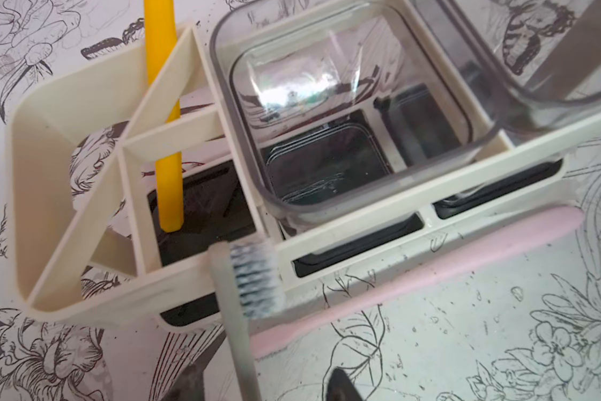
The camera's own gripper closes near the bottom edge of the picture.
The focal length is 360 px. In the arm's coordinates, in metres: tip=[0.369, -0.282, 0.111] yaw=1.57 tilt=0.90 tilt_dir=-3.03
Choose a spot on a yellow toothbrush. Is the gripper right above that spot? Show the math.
Yellow toothbrush: pixel (159, 9)
Where the gripper would land: (292, 373)
Offset right in the image ≈ -0.029 m
Offset up in the image ≈ 0.098 m
Image right, in the arm's axes = (cos(yaw), sin(yaw)) = (cos(1.57), sin(1.57)) = (0.001, 1.000)
Image up, in the arm's axes = (-sin(yaw), cos(yaw)) = (-1.000, 0.001)
Move = offset right · image right + offset up · image up = -0.029 · (0.001, 1.000) + 0.098 · (-1.000, 0.001) = (-0.098, -0.029) m
Goal = tip + move = (0.369, -0.282) + (-0.098, -0.029) = (0.271, -0.311) m
Distance to move = √((-0.098)² + (-0.029)²) = 0.102 m
Lined up (within 0.02 m)? 0.102 ≥ 0.02, so no
